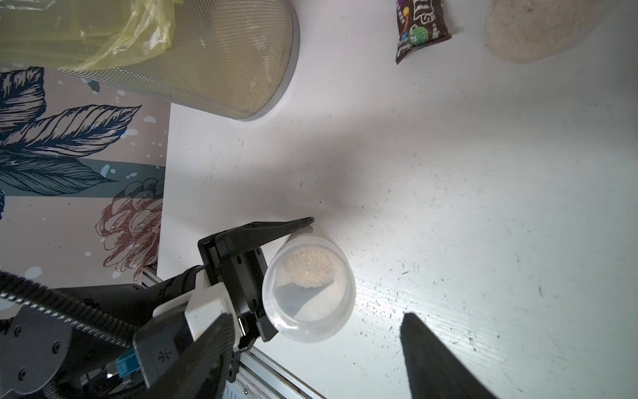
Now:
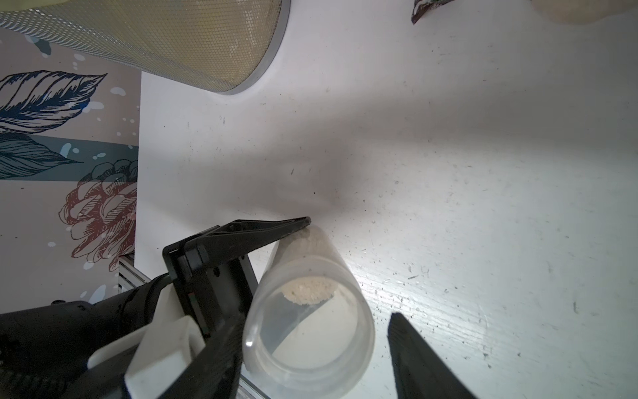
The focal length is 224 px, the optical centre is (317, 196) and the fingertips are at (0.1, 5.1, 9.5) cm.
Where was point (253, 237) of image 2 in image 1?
[268, 232]
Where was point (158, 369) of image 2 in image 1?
[206, 309]
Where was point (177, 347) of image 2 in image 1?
[218, 296]
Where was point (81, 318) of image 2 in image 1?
[137, 295]
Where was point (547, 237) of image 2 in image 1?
[514, 233]
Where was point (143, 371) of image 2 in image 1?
[196, 309]
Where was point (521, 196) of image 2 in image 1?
[491, 199]
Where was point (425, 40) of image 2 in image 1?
[407, 76]
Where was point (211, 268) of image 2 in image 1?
[235, 256]
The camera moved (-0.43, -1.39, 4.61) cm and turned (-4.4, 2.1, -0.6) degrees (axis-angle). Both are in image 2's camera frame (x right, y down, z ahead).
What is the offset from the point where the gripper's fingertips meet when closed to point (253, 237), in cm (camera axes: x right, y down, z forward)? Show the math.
In image 1: (268, 232)
Lens distortion: small
Corrected for the turn = (268, 232) rotated by (4.4, -2.1, 0.6) degrees = (260, 214)
Disparity in y = 214 - 237 = -23 px
Pixels from centre = 214 - 196 = 18 px
Depth = (focal length × move down - pixels from centre × move ahead) / disparity = (224 × (-1.39) - 18 × 4.61) / (-23) = (-311.36 - 82.98) / (-23) = -394.34 / (-23) = 17.1 cm
Right of the camera ≈ -4.8 cm
Down from the camera ≈ 2.9 cm
From the fingertips = (right, down, depth) - fingertips = (-4.8, 2.9, 17.1) - (0.1, 5.1, 9.5) = (-4.9, -2.2, 7.6) cm
Would the fingertips close on that exact spot? no
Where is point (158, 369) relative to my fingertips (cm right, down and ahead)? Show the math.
In image 1: (206, 309)
Lens distortion: small
Corrected for the turn = (206, 309) rotated by (4.4, -2.1, 0.6) degrees = (199, 289)
Disparity in y = 289 - 369 = -80 px
Pixels from centre = 289 - 196 = 93 px
Depth = (focal length × move down - pixels from centre × move ahead) / disparity = (224 × (-1.39) - 93 × 4.61) / (-80) = (-311.36 - 428.73) / (-80) = -740.09 / (-80) = 9.3 cm
Right of the camera ≈ -6.6 cm
Down from the camera ≈ 6.7 cm
From the fingertips = (right, down, depth) - fingertips = (-6.6, 6.7, 9.3) - (0.1, 5.1, 9.5) = (-6.7, 1.6, -0.2) cm
Would the fingertips close on that exact spot? no
